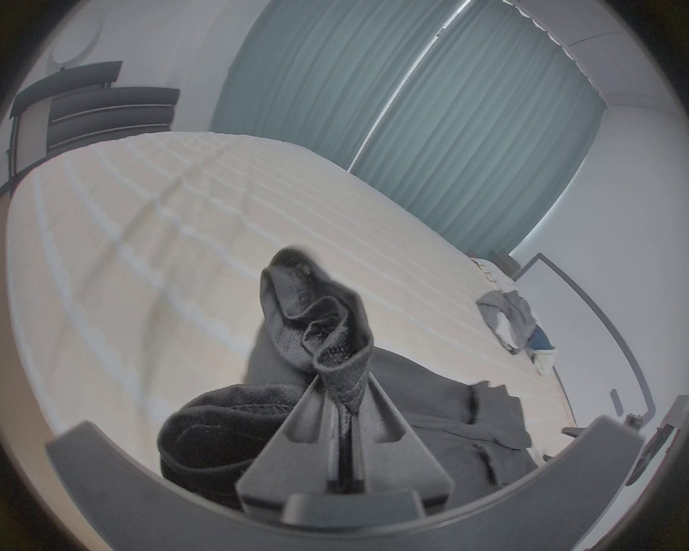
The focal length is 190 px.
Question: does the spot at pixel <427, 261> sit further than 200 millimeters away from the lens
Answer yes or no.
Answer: Yes.

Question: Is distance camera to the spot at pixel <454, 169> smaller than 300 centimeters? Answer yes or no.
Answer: Yes.

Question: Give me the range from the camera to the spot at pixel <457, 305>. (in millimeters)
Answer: About 442 millimeters.

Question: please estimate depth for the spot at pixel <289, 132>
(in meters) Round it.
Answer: About 1.36 meters.

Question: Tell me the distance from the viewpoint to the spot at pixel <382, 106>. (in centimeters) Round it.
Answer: About 111 centimeters.

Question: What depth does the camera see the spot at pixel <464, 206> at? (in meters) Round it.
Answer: About 1.37 meters.

